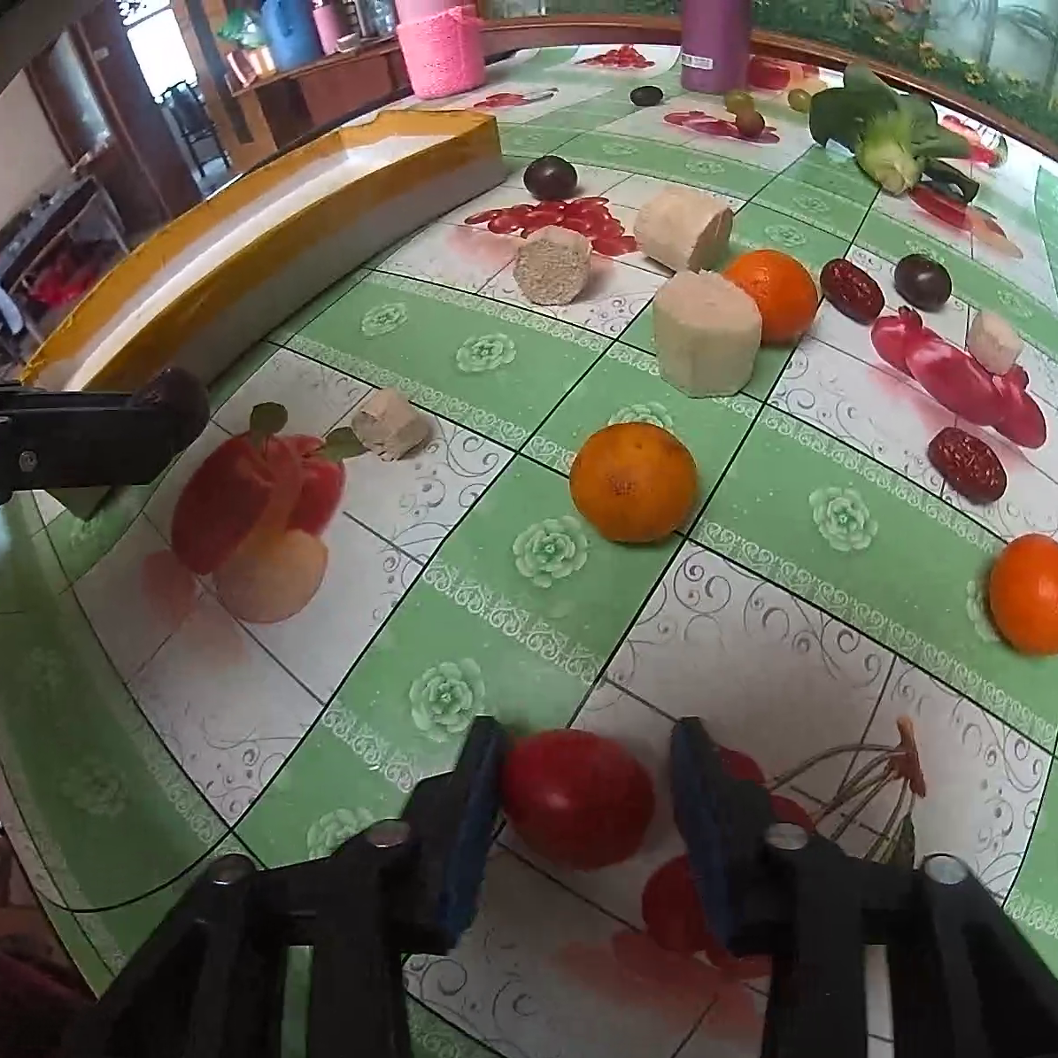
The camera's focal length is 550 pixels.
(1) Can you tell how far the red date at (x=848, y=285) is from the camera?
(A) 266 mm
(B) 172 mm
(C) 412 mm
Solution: (B)
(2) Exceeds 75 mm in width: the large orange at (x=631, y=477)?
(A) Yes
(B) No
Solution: (B)
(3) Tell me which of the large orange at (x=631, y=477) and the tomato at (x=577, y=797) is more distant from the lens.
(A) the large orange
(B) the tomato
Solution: (A)
